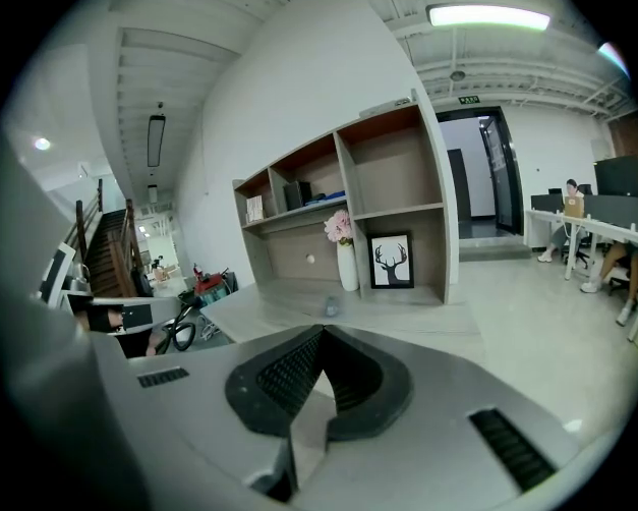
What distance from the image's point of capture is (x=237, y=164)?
3.067ft

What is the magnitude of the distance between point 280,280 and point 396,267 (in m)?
0.618

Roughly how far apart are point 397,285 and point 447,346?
29.2cm

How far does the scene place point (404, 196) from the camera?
0.447 metres

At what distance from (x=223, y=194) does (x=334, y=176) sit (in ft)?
3.697

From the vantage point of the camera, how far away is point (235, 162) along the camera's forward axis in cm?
94.4

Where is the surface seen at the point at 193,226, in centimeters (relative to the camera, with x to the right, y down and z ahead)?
(-203.1, -45.6, 204.5)

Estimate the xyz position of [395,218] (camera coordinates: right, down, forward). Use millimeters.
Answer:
(267, -129, 488)

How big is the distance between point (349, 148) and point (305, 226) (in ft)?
1.269

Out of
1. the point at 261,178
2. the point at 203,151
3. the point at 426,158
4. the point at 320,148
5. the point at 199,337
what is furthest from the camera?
the point at 203,151

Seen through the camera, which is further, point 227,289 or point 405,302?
point 227,289

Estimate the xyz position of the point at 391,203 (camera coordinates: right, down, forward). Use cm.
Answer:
(24.9, -18.0, 47.7)

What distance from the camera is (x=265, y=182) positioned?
2.445 ft

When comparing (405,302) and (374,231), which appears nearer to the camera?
(405,302)

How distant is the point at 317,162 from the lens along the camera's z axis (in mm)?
582

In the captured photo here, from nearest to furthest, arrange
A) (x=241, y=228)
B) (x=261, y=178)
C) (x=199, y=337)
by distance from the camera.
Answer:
(x=261, y=178), (x=241, y=228), (x=199, y=337)

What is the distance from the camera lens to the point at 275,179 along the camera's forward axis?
585mm

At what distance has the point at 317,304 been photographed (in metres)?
0.530

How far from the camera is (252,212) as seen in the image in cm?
76.6

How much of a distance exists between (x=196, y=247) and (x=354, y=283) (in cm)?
276.2

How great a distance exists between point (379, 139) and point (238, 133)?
3.329 ft

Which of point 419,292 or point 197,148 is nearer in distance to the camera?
point 419,292

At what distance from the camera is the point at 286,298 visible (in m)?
0.618
